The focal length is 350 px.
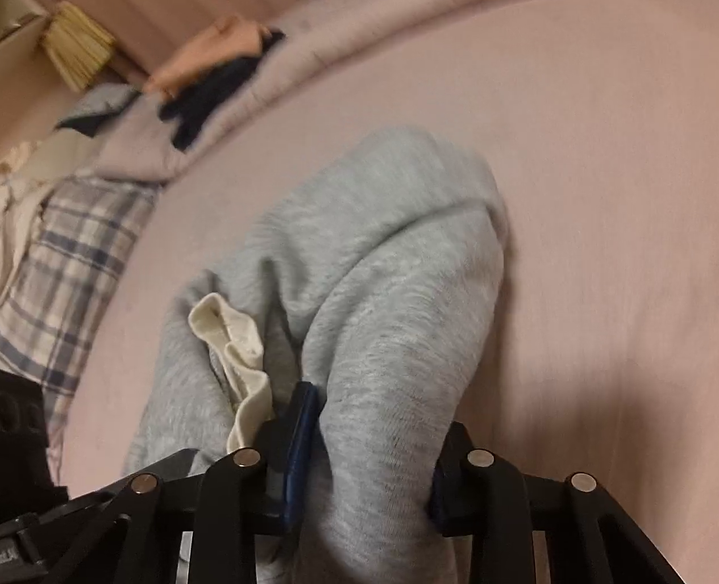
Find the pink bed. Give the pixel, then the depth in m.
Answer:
(648, 197), 0.141 m

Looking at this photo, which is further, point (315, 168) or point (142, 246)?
point (142, 246)

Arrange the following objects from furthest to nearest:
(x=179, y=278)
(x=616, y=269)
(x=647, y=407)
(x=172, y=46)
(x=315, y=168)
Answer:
(x=172, y=46) → (x=179, y=278) → (x=315, y=168) → (x=616, y=269) → (x=647, y=407)

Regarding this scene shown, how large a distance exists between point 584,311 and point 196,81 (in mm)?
784

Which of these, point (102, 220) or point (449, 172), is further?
point (102, 220)

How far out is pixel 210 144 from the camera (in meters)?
0.68

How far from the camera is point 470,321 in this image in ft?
0.35

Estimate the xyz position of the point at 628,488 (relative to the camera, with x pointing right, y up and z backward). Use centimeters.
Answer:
(10.1, -7.2, -8.7)

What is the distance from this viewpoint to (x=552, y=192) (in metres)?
0.18

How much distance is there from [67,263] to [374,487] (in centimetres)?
82.7

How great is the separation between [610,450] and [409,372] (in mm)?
91

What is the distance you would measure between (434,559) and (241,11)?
5.151 ft

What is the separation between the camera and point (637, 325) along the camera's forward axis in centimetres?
11.2

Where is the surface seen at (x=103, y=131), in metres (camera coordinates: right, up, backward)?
(-0.902, 0.575, -0.901)

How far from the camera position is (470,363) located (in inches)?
4.01

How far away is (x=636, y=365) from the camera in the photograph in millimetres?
106

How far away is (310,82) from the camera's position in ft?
1.85

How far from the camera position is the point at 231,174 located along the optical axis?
1.705ft
